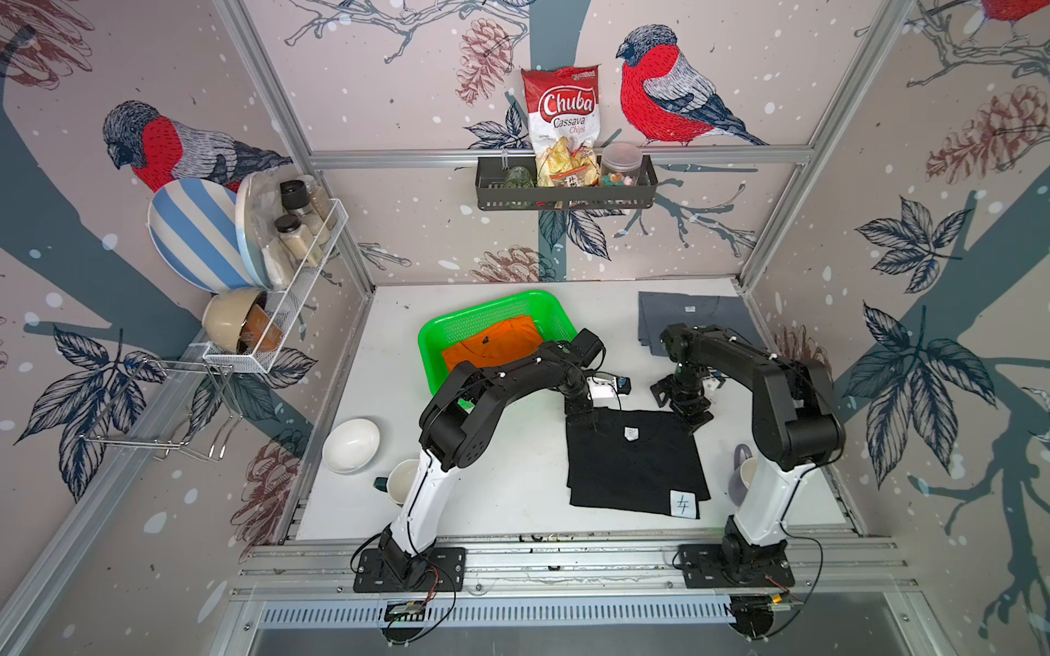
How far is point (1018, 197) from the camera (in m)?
0.563
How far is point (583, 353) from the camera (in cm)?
79.2
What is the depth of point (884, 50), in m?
0.770
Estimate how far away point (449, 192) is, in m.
1.040
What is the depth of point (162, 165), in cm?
61.7
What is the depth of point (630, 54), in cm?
82.0
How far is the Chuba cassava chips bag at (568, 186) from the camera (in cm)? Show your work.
True size: about 14.6 cm
Endpoints: (537, 187), (600, 186)
Size in pixels = sqrt((600 - 537)^2 + (187 - 186)^2) = 63 px
Focal length: about 400 px
Distance = focal length * true size / size in pixels = 400 * 14.6 / 63 = 92.7 cm
